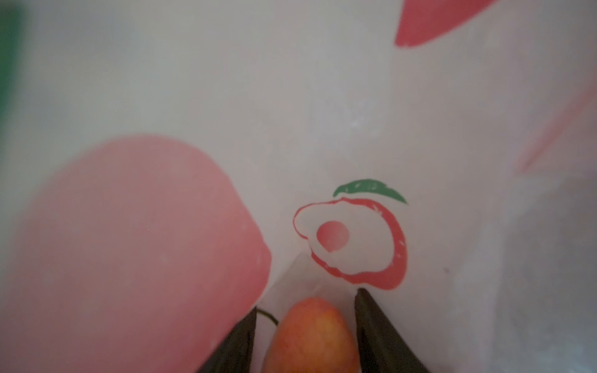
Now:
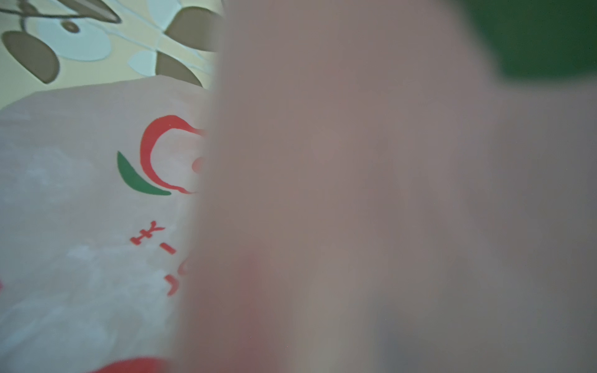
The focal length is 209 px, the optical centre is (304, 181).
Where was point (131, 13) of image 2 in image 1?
out of view
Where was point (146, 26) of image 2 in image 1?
out of view
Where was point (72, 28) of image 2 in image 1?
out of view
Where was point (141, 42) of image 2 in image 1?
out of view
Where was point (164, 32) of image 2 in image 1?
out of view
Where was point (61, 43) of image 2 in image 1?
out of view
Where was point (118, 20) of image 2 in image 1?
out of view
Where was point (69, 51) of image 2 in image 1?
out of view
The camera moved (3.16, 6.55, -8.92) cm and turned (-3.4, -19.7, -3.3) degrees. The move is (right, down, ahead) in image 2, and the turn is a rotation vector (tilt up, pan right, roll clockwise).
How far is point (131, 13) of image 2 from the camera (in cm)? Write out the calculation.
Same point in image 1: out of view, so can't triangulate
Estimated depth ≈ 29.2 cm
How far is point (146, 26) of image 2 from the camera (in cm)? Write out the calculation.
Same point in image 1: out of view, so can't triangulate
Estimated depth ≈ 30.9 cm
